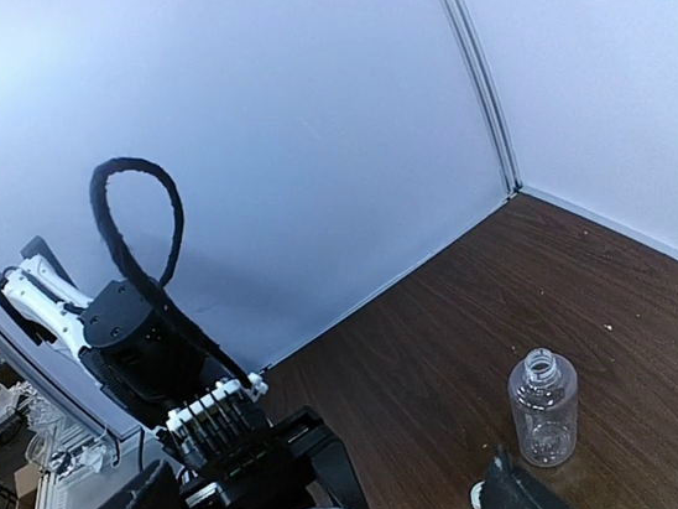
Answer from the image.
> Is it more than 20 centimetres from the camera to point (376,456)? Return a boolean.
True
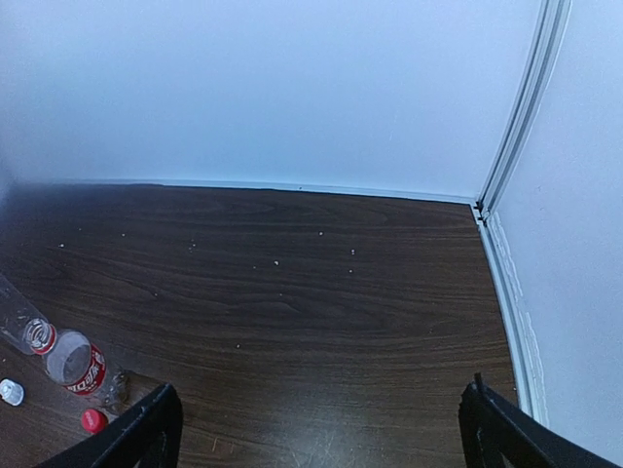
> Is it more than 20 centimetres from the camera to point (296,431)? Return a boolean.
True
